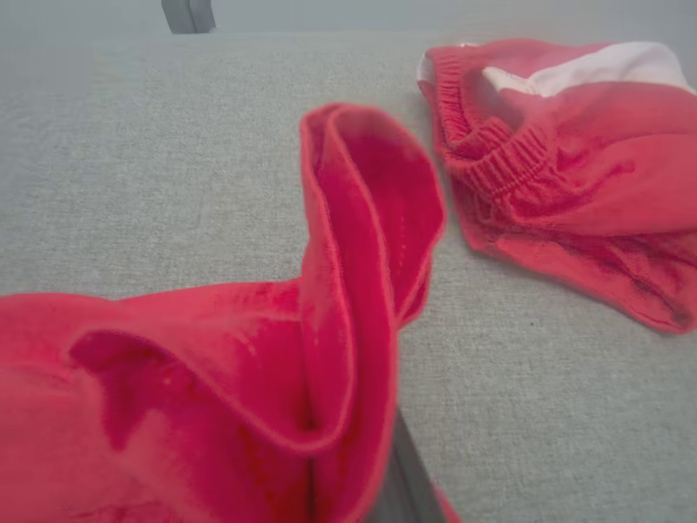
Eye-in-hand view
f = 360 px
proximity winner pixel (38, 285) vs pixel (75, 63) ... Pixel (38, 285).
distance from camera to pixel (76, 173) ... 18.2cm.
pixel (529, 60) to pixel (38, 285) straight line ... 25.7cm.
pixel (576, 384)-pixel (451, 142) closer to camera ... Pixel (576, 384).
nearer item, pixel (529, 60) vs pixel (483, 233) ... Pixel (483, 233).
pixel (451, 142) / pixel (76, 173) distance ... 19.1cm.
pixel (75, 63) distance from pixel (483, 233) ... 30.5cm.
